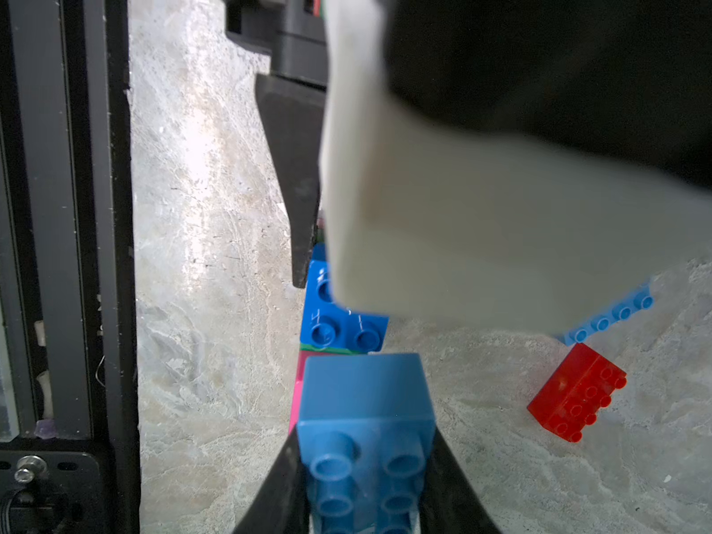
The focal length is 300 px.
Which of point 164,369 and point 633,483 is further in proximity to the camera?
point 633,483

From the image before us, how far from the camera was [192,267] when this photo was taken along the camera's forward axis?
17.4 cm

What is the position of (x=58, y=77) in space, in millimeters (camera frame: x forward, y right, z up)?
(141, -139, 82)

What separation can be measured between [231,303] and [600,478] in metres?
0.351

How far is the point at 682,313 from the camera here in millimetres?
232

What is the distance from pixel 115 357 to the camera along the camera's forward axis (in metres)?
0.182

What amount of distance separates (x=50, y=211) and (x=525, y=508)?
1.318 ft

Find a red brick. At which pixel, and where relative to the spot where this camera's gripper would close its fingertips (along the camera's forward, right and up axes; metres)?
[577,392], offset (0.116, 0.156, -0.034)

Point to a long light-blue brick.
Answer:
[608, 319]

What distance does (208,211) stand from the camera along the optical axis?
167 millimetres

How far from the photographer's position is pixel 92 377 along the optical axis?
185 millimetres

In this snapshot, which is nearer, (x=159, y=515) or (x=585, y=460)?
(x=159, y=515)

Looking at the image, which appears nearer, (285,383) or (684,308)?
(285,383)

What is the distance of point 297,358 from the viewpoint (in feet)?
0.652

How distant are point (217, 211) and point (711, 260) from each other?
1.144 feet

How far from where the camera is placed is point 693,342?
0.243 meters

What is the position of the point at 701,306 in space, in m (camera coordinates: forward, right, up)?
(0.232, 0.272, -0.029)

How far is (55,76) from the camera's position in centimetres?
14.1

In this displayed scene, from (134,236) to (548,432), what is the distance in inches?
12.79
